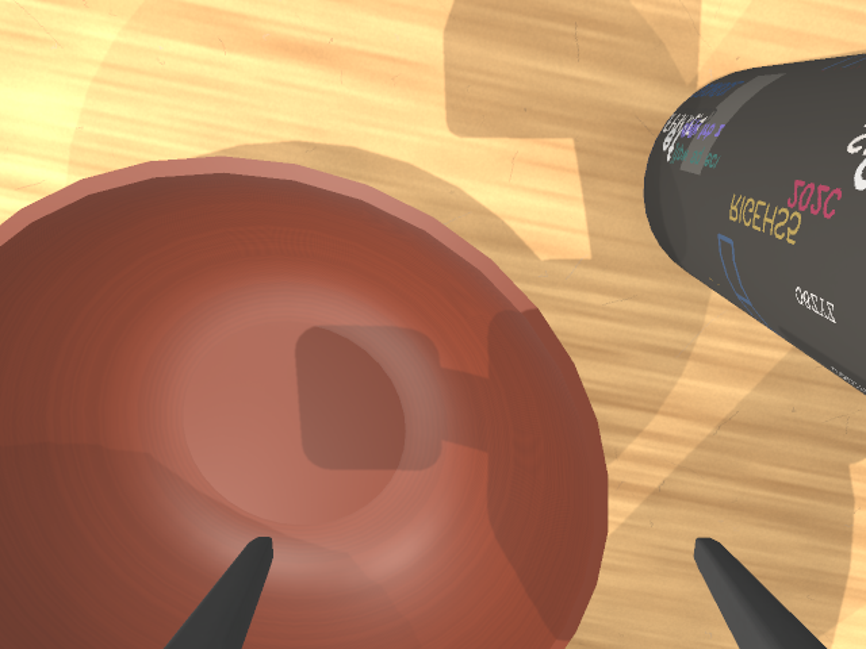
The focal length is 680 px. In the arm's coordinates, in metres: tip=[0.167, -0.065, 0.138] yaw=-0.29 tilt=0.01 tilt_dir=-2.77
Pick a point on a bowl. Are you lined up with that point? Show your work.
Bowl: pixel (283, 419)
Where the gripper would land: (467, 360)
Gap right in the image ≈ -0.052 m
Gap up in the image ≈ -0.023 m
Image right, in the arm's axes = (cos(yaw), sin(yaw)) = (cos(-0.29), sin(-0.29)) = (0.958, -0.286)
Image up, in the arm's axes = (-sin(yaw), cos(yaw)) = (0.286, 0.958)
Move = gap right × image right + gap up × image up = -0.052 × (0.958, -0.286) + (-0.023) × (0.286, 0.958) = (-0.056, -0.007) m
New position = tip + move = (0.167, -0.065) + (-0.056, -0.007) = (0.111, -0.072) m
Length of the move = √((-0.056)² + (-0.007)²) = 0.056 m
Lined up (within 0.02 m)? 0.056 ≥ 0.02, so no
